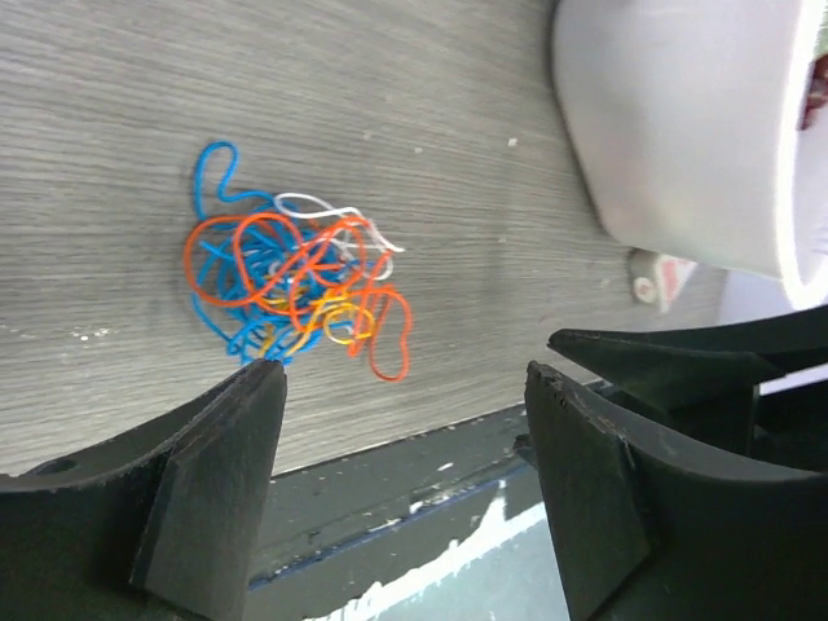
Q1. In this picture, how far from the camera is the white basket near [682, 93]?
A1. about 10.3 in

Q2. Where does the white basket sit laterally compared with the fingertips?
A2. right: 5.7 in

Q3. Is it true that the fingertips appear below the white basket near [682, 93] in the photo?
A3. yes

